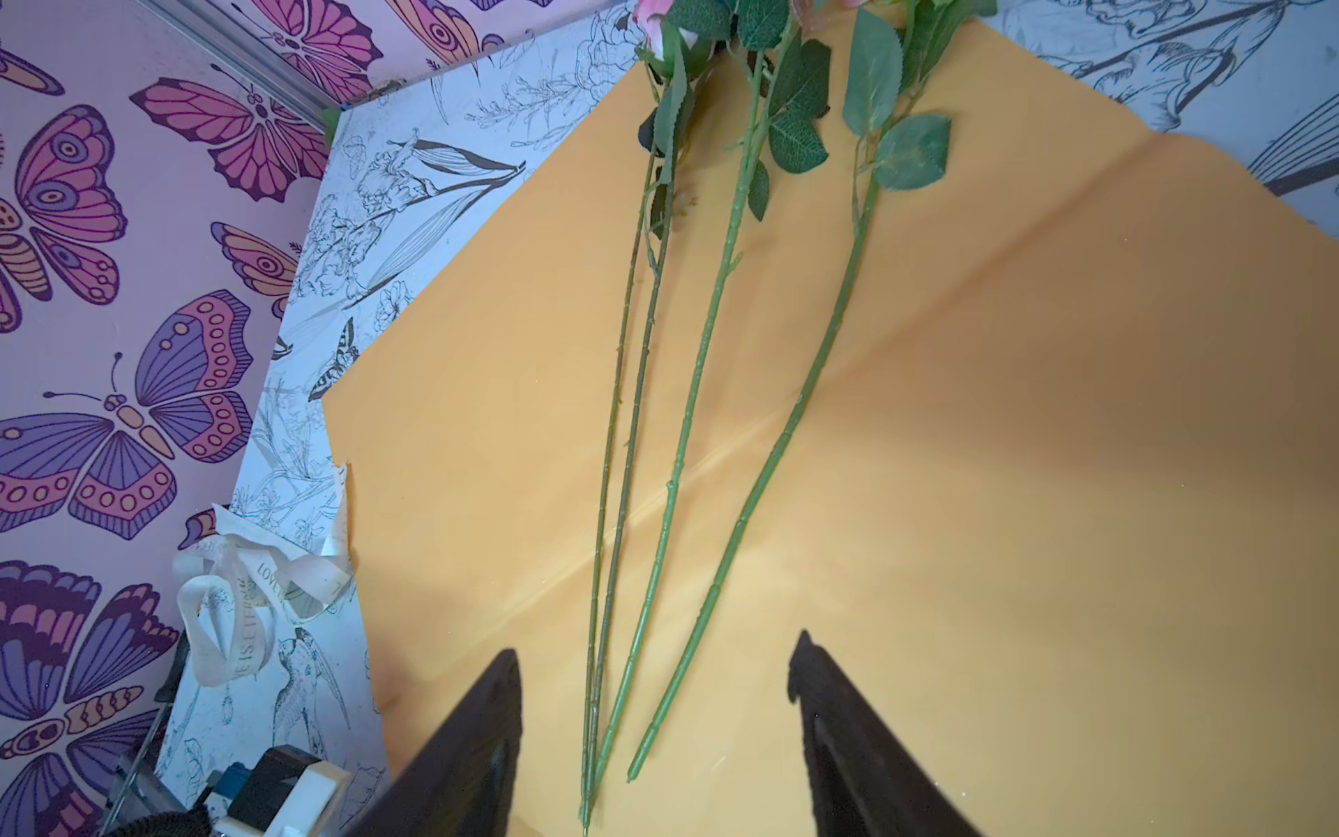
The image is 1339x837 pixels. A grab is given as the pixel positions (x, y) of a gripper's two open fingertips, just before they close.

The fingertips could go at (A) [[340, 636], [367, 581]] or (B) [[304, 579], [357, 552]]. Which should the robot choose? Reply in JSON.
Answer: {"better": "B", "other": "misses"}

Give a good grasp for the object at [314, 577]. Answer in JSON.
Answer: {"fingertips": [[315, 541], [353, 595]]}

